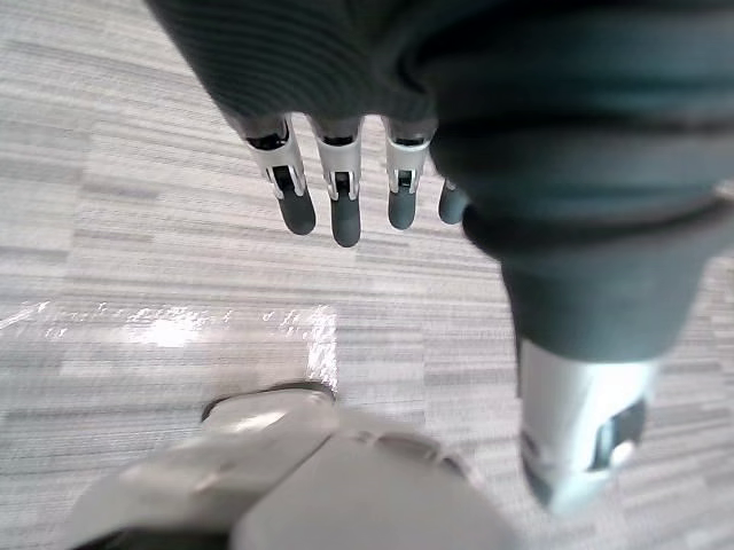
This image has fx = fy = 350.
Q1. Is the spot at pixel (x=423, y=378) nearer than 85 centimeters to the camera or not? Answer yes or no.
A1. yes

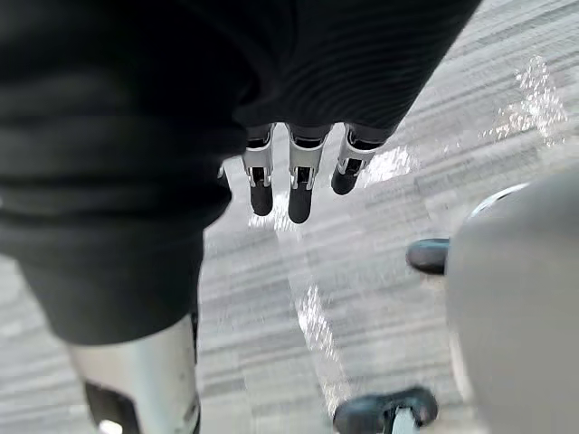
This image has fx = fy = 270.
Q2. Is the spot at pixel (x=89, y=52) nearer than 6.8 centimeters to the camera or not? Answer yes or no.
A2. yes

